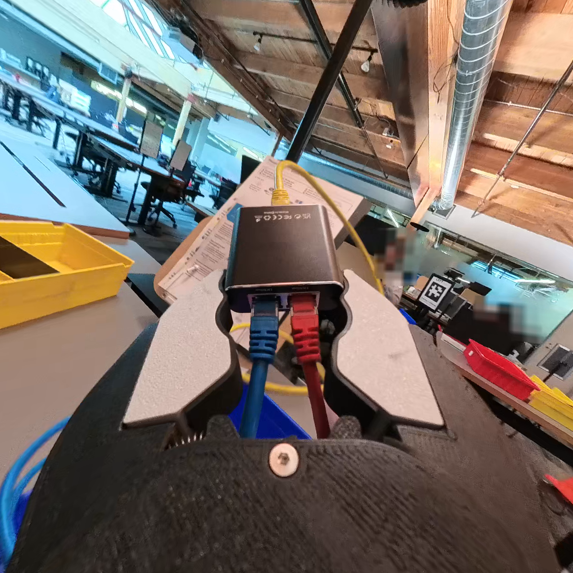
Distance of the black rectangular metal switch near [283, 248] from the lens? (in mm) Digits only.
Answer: 116
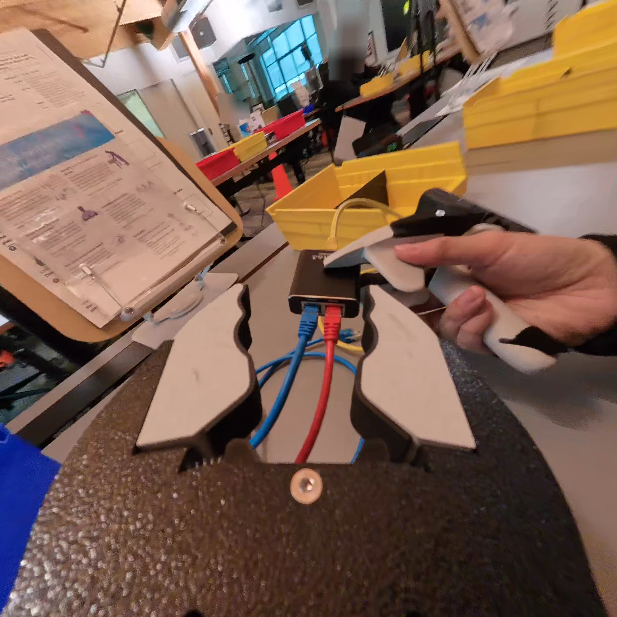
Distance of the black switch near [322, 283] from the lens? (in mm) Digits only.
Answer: 194
